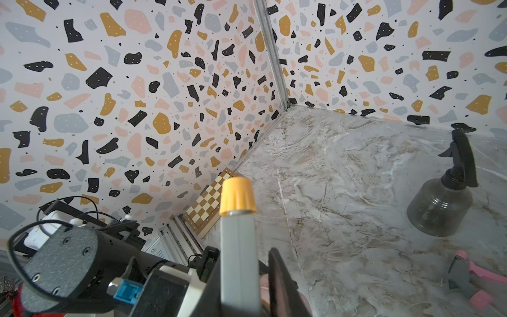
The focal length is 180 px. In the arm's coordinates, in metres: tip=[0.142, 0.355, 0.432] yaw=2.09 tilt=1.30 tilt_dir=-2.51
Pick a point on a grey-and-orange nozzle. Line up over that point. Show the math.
Grey-and-orange nozzle: pixel (238, 247)
Where the gripper would land: (251, 258)
Error right in the picture ≈ 0.009 m (measured parallel to the ground, though from here the point appears left of the landing spot)
Error up in the picture ≈ -0.007 m (measured parallel to the ground, though from here the point appears above the landing spot)
Picture right, in the arm's axes = (cos(yaw), sin(yaw)) = (cos(2.09), sin(2.09)) = (-0.496, 0.868)
Picture up, in the arm's axes = (-sin(yaw), cos(yaw)) = (-0.868, -0.496)
Move = error right · picture right + error up · picture up = 0.009 · (-0.496, 0.868) + (-0.007) · (-0.868, -0.496) = (0.002, 0.011) m
Goal = tip + move = (0.142, 0.355) + (0.002, 0.011) = (0.144, 0.366) m
Length of the move = √(0.002² + 0.011²) = 0.011 m
Lined up already (within 0.02 m)? 0.011 < 0.02, so yes
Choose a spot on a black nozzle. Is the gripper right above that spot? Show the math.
Black nozzle: pixel (460, 156)
Where the gripper would land: (251, 258)
Error right in the picture ≈ 0.281 m
Error up in the picture ≈ 0.181 m
Picture right, in the arm's axes = (cos(yaw), sin(yaw)) = (cos(2.09), sin(2.09)) = (-0.496, 0.868)
Picture up, in the arm's axes = (-sin(yaw), cos(yaw)) = (-0.868, -0.496)
Move = error right · picture right + error up · picture up = 0.281 · (-0.496, 0.868) + 0.181 · (-0.868, -0.496) = (-0.296, 0.154) m
Goal = tip + move = (0.142, 0.355) + (-0.296, 0.154) = (-0.154, 0.509) m
Length of the move = √((-0.296)² + 0.154²) = 0.334 m
Lined up (within 0.02 m)? 0.334 ≥ 0.02, so no
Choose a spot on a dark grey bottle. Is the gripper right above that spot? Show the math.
Dark grey bottle: pixel (439, 206)
Where the gripper would land: (251, 258)
Error right in the picture ≈ 0.260 m
Error up in the picture ≈ 0.158 m
Picture right, in the arm's axes = (cos(yaw), sin(yaw)) = (cos(2.09), sin(2.09)) = (-0.496, 0.868)
Picture up, in the arm's axes = (-sin(yaw), cos(yaw)) = (-0.868, -0.496)
Move = error right · picture right + error up · picture up = 0.260 · (-0.496, 0.868) + 0.158 · (-0.868, -0.496) = (-0.266, 0.147) m
Goal = tip + move = (0.142, 0.355) + (-0.266, 0.147) = (-0.124, 0.502) m
Length of the move = √((-0.266)² + 0.147²) = 0.304 m
Lined up (within 0.02 m)? 0.304 ≥ 0.02, so no
